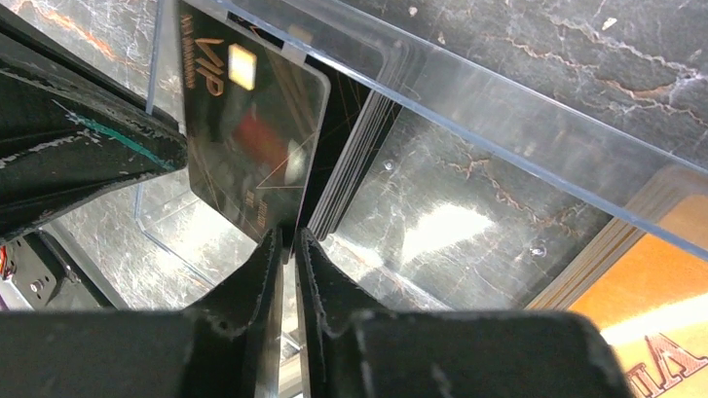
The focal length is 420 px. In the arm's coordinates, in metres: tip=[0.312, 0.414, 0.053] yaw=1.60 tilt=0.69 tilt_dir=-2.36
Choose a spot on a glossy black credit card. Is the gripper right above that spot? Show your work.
Glossy black credit card: at (256, 95)
Spot straight below the gripper: (339, 193)
Gap right in the image ≈ -0.003 m
Gap up in the image ≈ 0.051 m
Image right, in the arm's axes = (cos(yaw), sin(yaw)) = (cos(1.60), sin(1.60)) = (-0.029, 1.000)
Image up, in the arm's axes = (-sin(yaw), cos(yaw)) = (-1.000, -0.029)
Move = gap right × image right + gap up × image up = -0.003 × (-0.029, 1.000) + 0.051 × (-1.000, -0.029) = (-0.051, -0.004) m
Goal = tip + move = (0.312, 0.414) + (-0.051, -0.004) = (0.261, 0.410) m
Distance to move = √((-0.051)² + (-0.004)²) = 0.051 m
Lined up (within 0.02 m)? 0.051 ≥ 0.02, so no
